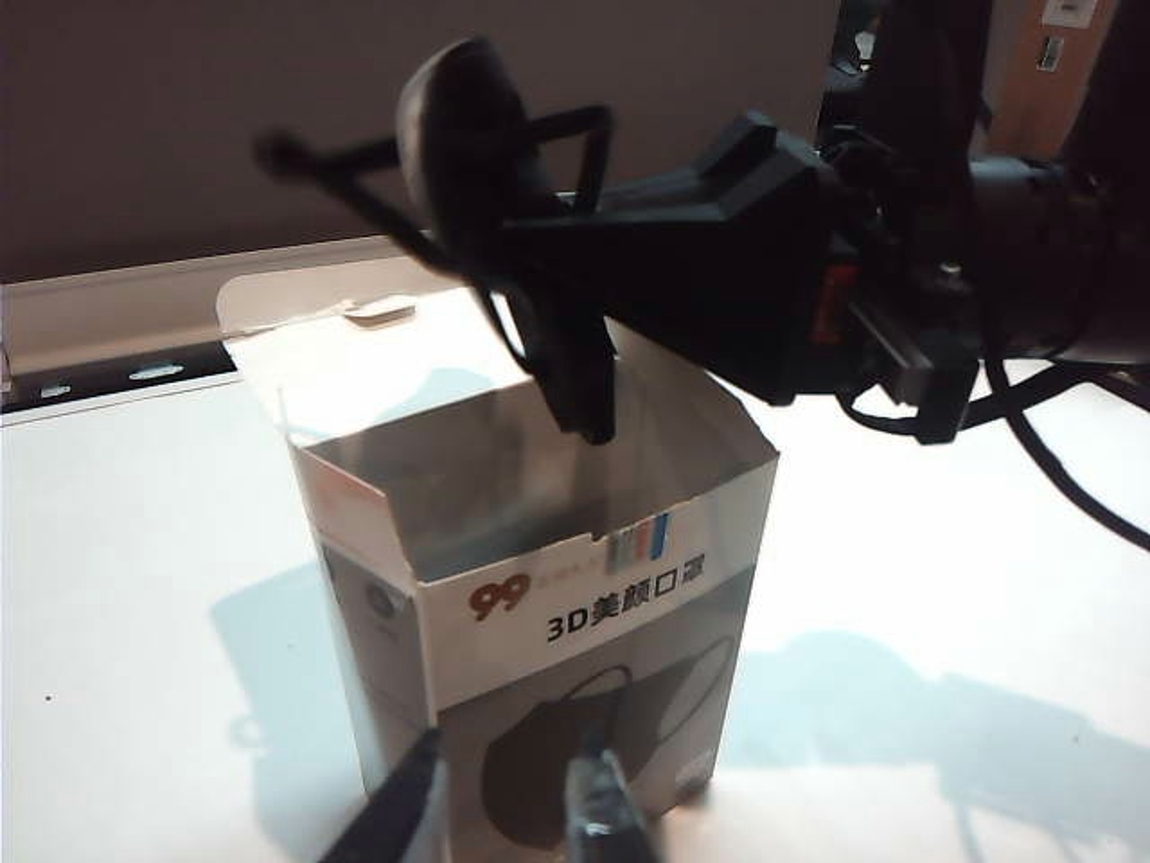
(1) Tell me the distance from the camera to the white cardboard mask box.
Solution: 21 centimeters.
